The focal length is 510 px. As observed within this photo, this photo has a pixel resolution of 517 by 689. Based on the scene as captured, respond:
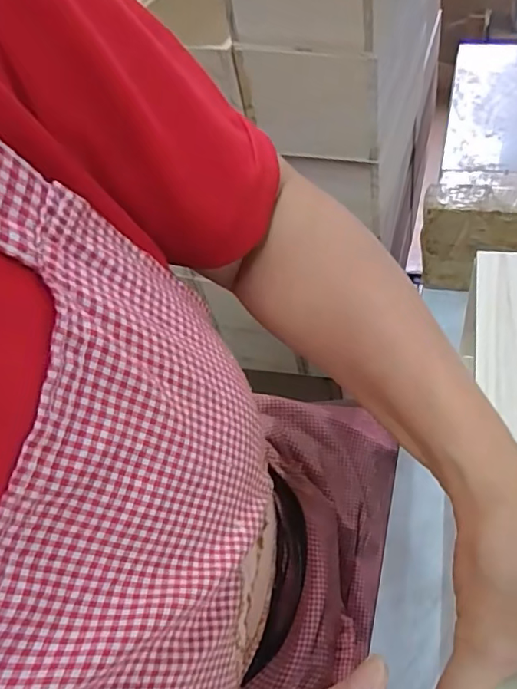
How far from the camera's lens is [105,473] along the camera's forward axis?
7.50 inches

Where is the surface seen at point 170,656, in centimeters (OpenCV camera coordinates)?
(-3.1, 12.1, 19.5)

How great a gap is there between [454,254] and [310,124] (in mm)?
184

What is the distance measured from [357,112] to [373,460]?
0.357 meters

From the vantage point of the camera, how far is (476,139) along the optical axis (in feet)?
2.475

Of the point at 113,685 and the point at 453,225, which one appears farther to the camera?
the point at 453,225

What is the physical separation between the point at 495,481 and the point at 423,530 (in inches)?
7.80

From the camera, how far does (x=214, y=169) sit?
257mm

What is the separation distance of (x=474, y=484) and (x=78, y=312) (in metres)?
0.165

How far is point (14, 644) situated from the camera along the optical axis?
0.166 meters

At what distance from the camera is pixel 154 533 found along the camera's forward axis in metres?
0.198

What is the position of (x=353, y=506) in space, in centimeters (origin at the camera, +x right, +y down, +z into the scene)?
(11.0, 18.2, 54.2)

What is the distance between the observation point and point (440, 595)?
33.5cm

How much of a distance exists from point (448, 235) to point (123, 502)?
420 millimetres

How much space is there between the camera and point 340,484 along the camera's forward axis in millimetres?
545

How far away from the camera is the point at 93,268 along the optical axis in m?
0.206

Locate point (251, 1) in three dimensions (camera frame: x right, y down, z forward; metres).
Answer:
(0.006, -0.269, 0.466)

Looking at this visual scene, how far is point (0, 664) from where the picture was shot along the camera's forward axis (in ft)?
0.532

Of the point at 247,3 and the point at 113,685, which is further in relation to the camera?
the point at 247,3

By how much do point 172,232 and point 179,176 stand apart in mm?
33
